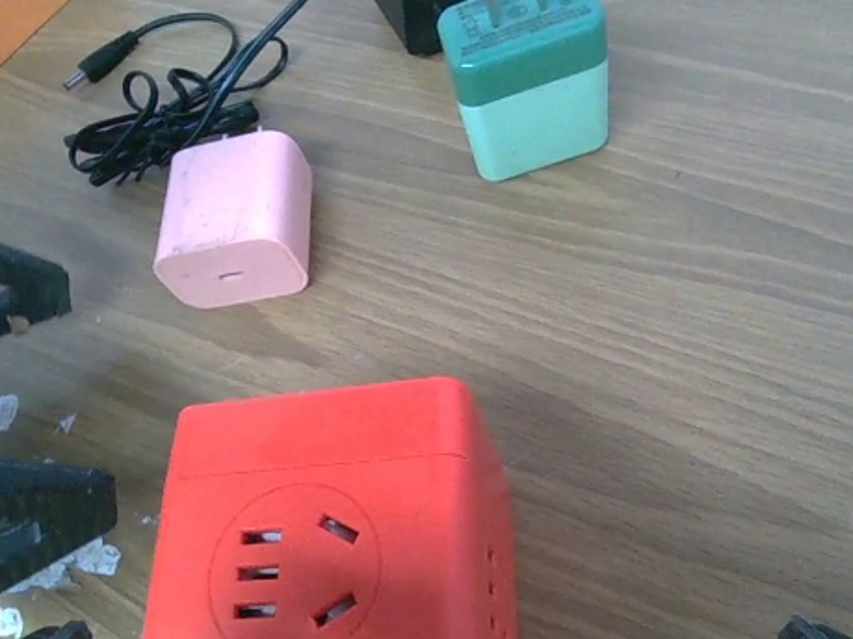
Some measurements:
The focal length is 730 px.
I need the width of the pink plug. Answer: ~1.7 inches.
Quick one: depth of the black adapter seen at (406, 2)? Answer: ~9.0 inches.
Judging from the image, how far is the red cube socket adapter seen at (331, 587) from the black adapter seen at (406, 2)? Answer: ~7.7 inches.
